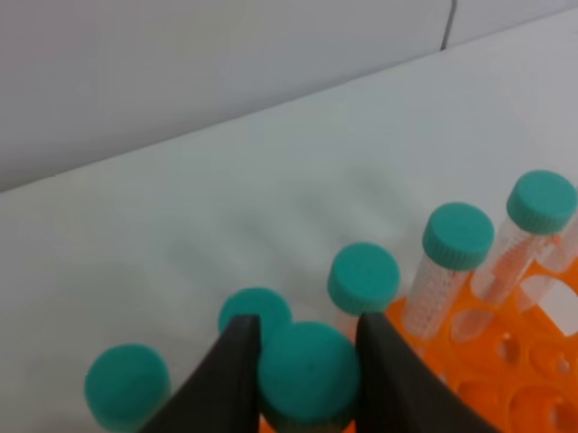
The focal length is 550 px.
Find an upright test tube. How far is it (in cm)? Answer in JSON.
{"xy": [306, 380], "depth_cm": 10.3}
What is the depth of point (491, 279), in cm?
21.7
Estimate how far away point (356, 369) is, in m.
0.106
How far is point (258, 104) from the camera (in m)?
0.378
